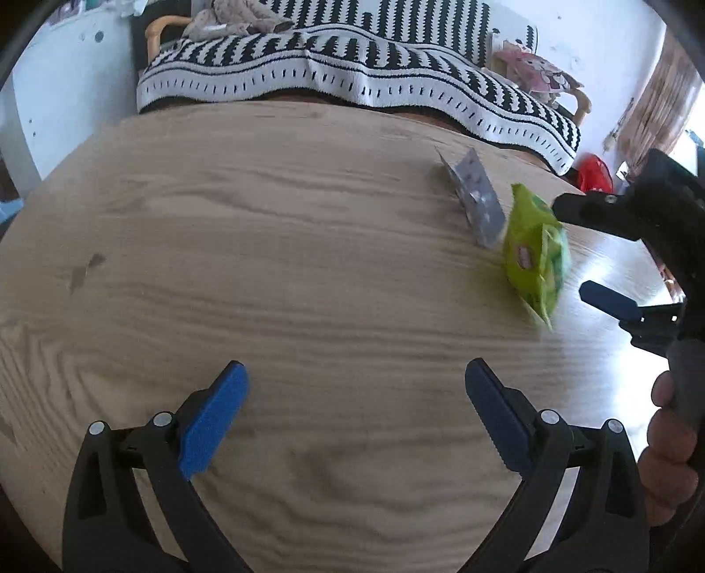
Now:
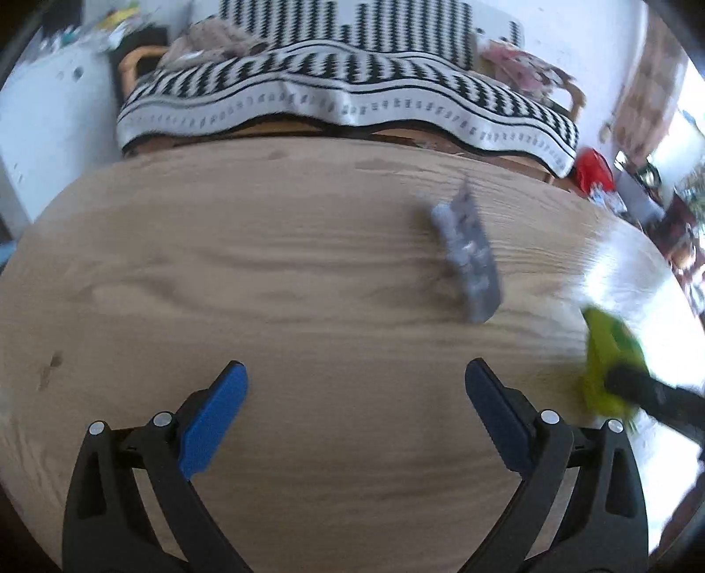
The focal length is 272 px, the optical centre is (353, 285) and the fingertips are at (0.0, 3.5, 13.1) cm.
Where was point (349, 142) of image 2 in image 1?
[371, 113]
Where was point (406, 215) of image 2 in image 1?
[419, 174]
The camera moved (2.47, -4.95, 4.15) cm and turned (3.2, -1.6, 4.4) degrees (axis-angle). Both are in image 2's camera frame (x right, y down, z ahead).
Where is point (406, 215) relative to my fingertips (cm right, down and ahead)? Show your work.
Match in image 1: (419, 174)
Lens distortion: too large to triangulate
Depth ≈ 19.9 cm
Right of the camera ≈ 4.0 cm
Down from the camera ≈ -5.4 cm
From the fingertips = (right, down, depth) − fingertips = (4.0, -5.4, 19.9) − (0.0, 3.5, 13.1) = (4.0, -8.9, 6.8) cm
Between the fingers? no
